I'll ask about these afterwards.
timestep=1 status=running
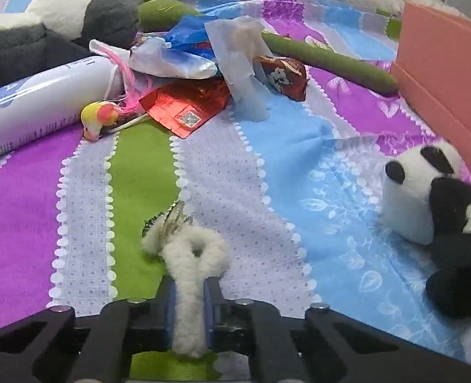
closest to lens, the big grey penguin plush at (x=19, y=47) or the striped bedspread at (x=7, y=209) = striped bedspread
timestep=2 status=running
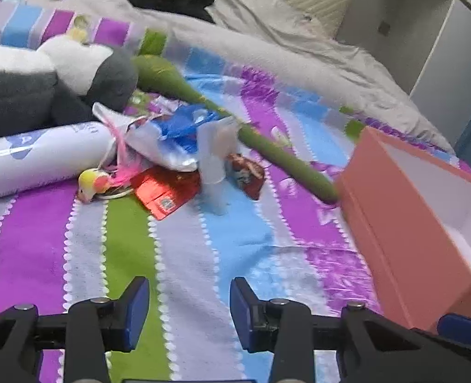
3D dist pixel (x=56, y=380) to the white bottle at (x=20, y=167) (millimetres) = 205
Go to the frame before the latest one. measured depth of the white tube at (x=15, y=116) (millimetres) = 244
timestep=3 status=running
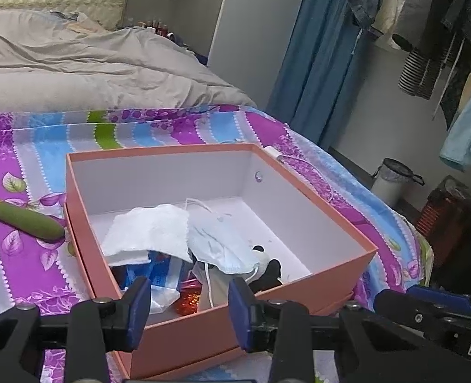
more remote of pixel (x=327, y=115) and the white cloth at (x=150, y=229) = pixel (x=327, y=115)
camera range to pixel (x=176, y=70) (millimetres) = 1111
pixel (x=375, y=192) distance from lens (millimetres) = 2155
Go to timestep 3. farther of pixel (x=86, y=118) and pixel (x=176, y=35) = pixel (x=176, y=35)
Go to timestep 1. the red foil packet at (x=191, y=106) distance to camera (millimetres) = 308
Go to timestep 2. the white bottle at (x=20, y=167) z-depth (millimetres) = 286
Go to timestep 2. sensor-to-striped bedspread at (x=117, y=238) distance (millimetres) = 298
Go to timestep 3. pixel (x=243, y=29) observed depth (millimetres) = 2060
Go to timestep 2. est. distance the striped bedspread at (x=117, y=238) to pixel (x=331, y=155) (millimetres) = 455
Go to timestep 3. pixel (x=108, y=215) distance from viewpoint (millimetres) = 533
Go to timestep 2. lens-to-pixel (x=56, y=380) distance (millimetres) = 179
